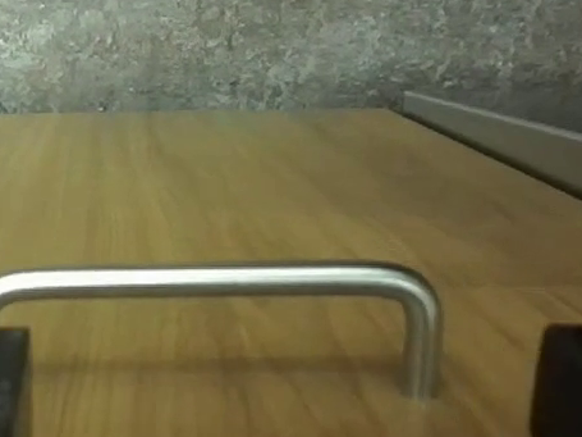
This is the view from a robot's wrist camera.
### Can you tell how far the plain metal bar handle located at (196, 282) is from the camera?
21.3 centimetres

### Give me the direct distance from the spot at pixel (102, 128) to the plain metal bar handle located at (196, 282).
55.8 centimetres

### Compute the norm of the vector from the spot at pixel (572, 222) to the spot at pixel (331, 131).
28.9 centimetres

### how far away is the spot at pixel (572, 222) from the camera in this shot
49.3 centimetres

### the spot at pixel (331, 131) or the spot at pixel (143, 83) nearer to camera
the spot at pixel (331, 131)

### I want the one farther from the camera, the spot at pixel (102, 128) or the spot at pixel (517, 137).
the spot at pixel (102, 128)

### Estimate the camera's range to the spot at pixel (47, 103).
93.8 centimetres

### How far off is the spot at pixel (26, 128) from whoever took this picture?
74.2 centimetres

